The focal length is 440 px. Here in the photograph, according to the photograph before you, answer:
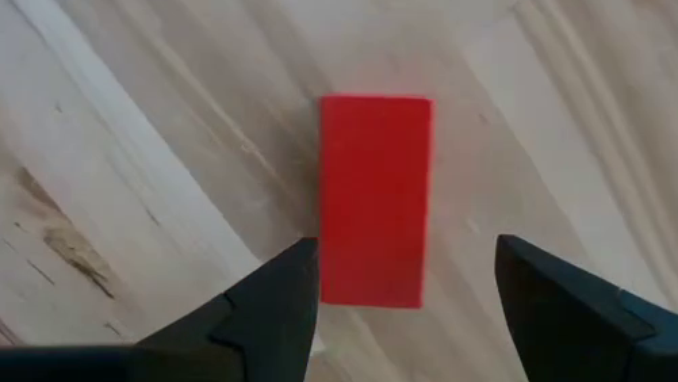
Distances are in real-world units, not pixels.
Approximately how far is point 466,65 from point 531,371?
0.08 metres

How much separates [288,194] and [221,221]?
24mm

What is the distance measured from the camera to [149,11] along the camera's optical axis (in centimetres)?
13.0

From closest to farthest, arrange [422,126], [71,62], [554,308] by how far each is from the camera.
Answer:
[554,308], [422,126], [71,62]

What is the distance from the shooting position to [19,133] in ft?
0.47

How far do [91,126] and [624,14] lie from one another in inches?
6.31

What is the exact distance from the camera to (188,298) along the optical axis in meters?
0.15

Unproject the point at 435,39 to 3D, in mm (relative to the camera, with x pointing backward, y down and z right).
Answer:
(-121, -43, 27)

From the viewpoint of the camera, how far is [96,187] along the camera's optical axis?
0.15m

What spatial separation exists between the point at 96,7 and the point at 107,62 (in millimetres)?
16

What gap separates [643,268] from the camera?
12.8cm

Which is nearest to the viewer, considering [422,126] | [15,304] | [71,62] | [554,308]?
[554,308]

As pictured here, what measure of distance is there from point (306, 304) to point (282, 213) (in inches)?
2.00

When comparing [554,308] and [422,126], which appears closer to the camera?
[554,308]

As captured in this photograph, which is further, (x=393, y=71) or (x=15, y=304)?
(x=15, y=304)

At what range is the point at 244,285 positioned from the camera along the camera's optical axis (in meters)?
0.08

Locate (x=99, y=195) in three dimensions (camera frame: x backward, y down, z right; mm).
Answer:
(-146, 1, -77)

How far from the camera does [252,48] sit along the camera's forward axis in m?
0.13

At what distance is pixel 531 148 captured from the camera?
0.12 m

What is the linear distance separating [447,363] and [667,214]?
82mm

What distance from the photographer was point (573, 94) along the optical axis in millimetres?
119

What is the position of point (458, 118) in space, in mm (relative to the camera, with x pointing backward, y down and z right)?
(-125, -21, 35)
